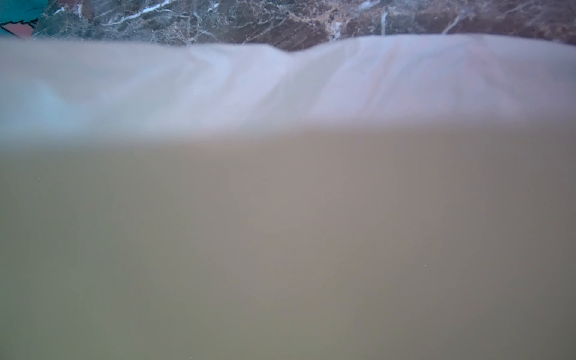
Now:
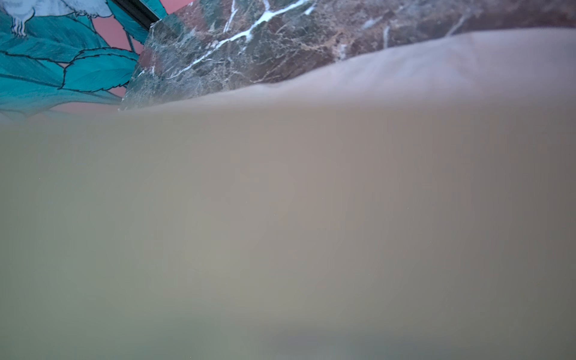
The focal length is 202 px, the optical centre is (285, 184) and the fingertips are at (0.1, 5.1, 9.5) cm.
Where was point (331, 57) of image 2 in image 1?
[324, 34]
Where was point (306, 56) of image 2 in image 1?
[295, 28]
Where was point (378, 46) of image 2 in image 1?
[375, 31]
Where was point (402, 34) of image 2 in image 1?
[400, 22]
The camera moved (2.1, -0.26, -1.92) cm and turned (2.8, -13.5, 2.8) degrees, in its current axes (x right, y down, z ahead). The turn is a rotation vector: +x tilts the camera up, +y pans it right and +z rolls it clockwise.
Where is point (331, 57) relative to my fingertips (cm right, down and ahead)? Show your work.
Match in image 1: (324, 34)
Lens distortion: small
Corrected for the turn = (324, 34) rotated by (-2.8, 13.5, -2.8) degrees = (367, 36)
Parallax in x = 367 − 331 = 36 px
Pixels from centre = 367 − 285 = 82 px
Depth = (focal length × move right − pixels from centre × move ahead) ÷ parallax = (202 × 2.1 − 82 × (-1.92)) ÷ 36 = (424.2 − (-157.44)) ÷ 36 = 581.64 ÷ 36 = 16.2 cm
Right of the camera ≈ 3.7 cm
Down from the camera ≈ -9.6 cm
From the fingertips = (right, down, depth) − fingertips = (3.7, -9.6, 16.2) − (0.1, 5.1, 9.5) = (3.6, -14.7, 6.7) cm
Would the fingertips close on that exact spot? no
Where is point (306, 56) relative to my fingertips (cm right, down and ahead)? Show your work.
Match in image 1: (295, 28)
Lens distortion: small
Corrected for the turn = (295, 28) rotated by (-2.8, 13.5, -2.8) degrees = (335, 37)
Parallax in x = 335 − 306 = 29 px
Pixels from centre = 335 − 285 = 50 px
Depth = (focal length × move right − pixels from centre × move ahead) ÷ parallax = (202 × 2.1 − 50 × (-1.92)) ÷ 29 = (424.2 − (-96)) ÷ 29 = 520.2 ÷ 29 = 17.9 cm
Right of the camera ≈ 1.9 cm
Down from the camera ≈ -10.6 cm
From the fingertips = (right, down, depth) − fingertips = (1.9, -10.6, 17.9) − (0.1, 5.1, 9.5) = (1.8, -15.7, 8.4) cm
Would the fingertips close on that exact spot? no
